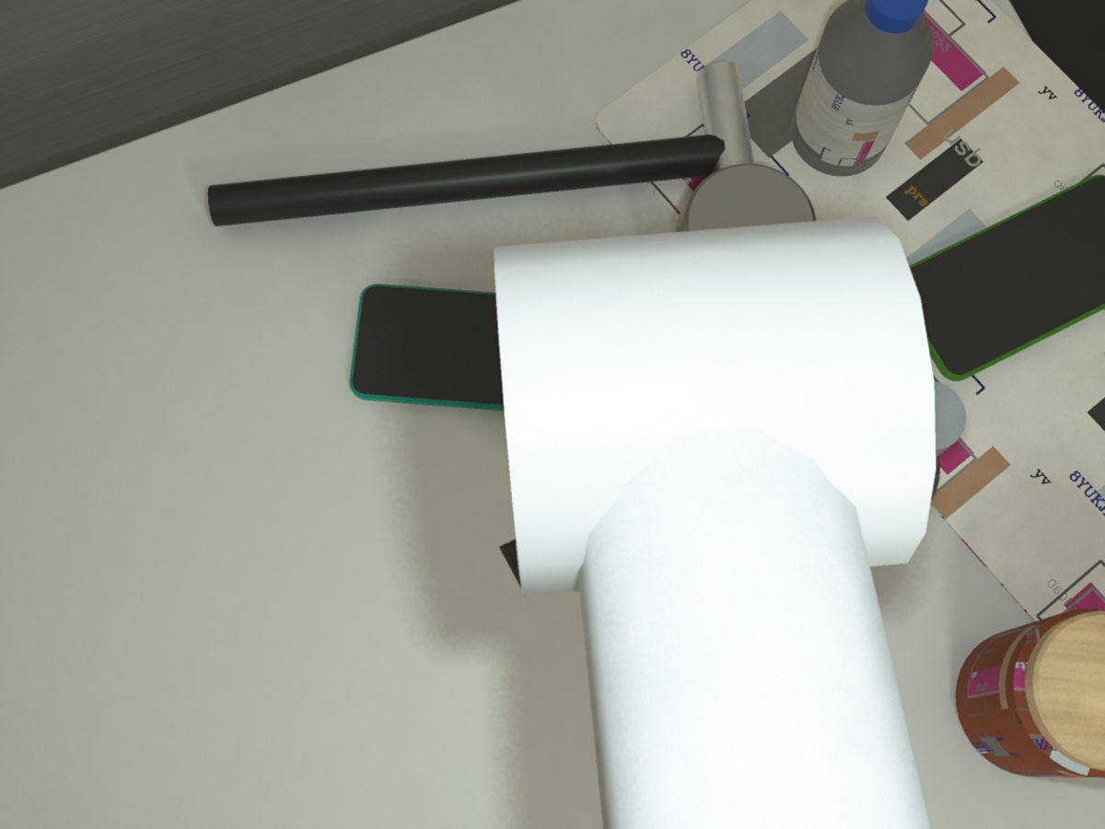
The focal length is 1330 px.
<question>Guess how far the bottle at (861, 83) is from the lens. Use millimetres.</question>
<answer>722</answer>
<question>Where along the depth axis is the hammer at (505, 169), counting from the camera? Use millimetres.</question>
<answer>801</answer>
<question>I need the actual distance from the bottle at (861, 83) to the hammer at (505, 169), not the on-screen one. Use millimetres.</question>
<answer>213</answer>
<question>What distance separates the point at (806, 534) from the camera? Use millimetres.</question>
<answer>314</answer>
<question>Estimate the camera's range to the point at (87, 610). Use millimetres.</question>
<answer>762</answer>
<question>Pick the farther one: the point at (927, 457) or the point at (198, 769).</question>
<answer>point at (198, 769)</answer>
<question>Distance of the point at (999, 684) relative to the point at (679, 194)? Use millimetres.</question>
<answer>346</answer>
